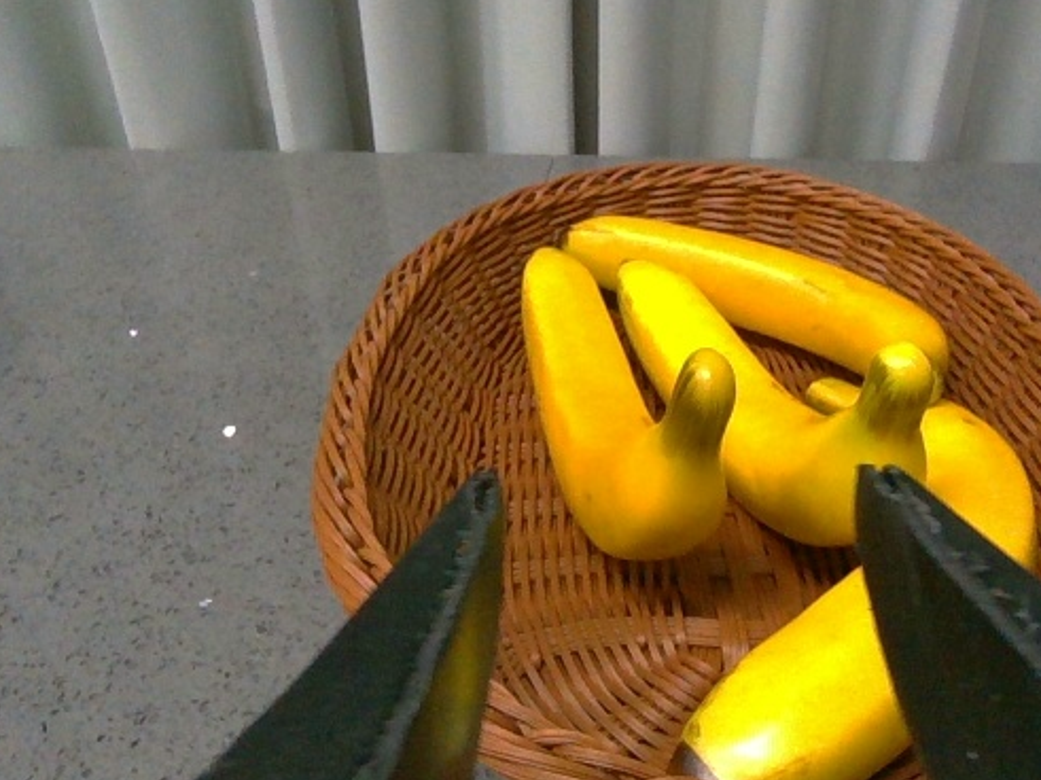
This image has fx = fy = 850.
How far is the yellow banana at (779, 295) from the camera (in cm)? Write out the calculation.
Real size ≈ 17.6 cm
Endpoints: (573, 226), (949, 353)
Size in the image = √((949 - 573)² + (353 - 226)²) = 397 px
Depth = focal length × real size / size in the image = 850 × 17.6 / 397 = 37.7 cm
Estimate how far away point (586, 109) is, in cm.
64.3
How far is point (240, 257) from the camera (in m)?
0.485
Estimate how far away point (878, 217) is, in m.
0.390
